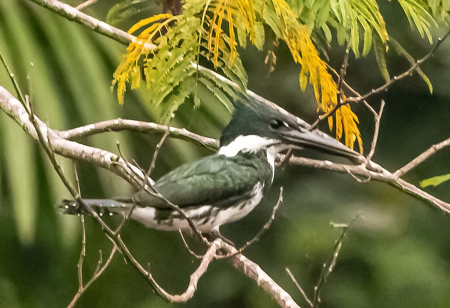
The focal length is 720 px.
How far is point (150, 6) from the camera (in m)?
0.68
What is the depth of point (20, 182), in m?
0.68
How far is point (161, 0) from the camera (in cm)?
67.9
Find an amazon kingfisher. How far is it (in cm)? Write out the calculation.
Position in the image: (223, 171)
Opposite edges: (66, 212), (318, 131)
Size in the image = sqrt((318 - 66)^2 + (212 - 131)^2) = 265 px
True size: about 24.3 cm
Distance from the camera = focal length * true size / size in the image = 720 * 24.3 / 265 = 66.0 cm
